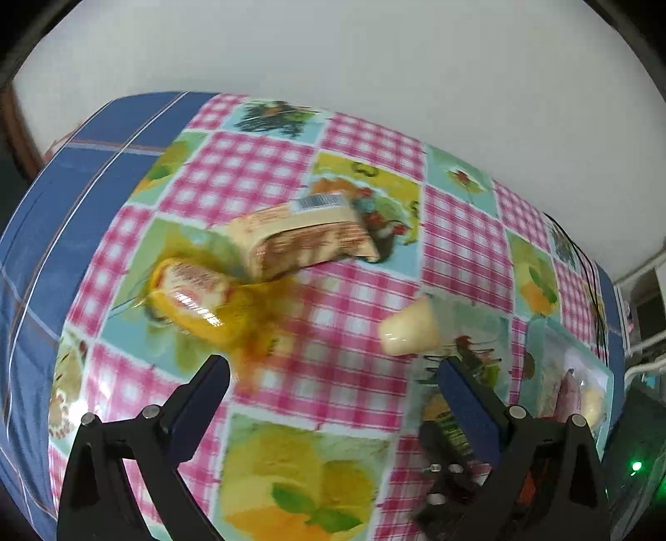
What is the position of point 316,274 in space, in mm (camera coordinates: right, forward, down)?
(-12, 193, -8)

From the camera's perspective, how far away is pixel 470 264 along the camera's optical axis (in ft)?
0.75

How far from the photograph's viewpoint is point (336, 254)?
18.3 centimetres

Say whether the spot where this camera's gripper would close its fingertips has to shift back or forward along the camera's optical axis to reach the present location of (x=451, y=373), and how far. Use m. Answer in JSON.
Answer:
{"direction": "back", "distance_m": 0.037}

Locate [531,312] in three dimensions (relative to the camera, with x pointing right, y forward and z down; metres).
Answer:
(0.231, 0.228, 0.031)

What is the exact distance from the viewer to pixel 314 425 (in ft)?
0.50

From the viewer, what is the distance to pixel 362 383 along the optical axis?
17.0 cm

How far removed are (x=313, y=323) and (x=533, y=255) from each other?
1.002 feet

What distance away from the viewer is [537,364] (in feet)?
0.59

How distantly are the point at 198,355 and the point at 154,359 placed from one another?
1.40 inches

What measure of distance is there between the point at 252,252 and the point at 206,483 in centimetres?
16.2

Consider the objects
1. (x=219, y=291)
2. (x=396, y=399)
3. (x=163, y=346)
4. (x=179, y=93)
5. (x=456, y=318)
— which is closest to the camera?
(x=219, y=291)

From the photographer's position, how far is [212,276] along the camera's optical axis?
0.415 feet

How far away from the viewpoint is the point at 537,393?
0.16 metres

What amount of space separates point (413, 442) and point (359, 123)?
342 mm

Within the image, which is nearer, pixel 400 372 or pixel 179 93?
pixel 400 372

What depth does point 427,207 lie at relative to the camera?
24.2 cm

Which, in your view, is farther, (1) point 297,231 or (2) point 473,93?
(2) point 473,93

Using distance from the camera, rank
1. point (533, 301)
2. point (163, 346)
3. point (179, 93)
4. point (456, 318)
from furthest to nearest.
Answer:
point (179, 93), point (533, 301), point (456, 318), point (163, 346)

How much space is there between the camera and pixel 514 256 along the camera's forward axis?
25.1cm

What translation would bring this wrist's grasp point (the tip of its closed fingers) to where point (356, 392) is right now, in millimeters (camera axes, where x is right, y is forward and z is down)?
(18, 36, 39)

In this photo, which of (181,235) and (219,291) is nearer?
(219,291)

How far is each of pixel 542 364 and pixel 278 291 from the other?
0.25m

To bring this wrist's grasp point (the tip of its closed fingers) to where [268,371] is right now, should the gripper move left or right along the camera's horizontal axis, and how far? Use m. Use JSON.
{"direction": "left", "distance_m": 0.042}

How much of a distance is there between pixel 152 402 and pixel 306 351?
11.9cm

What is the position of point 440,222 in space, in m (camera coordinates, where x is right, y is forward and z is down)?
(0.111, 0.238, -0.064)

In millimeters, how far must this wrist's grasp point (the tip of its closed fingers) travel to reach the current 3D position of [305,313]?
56
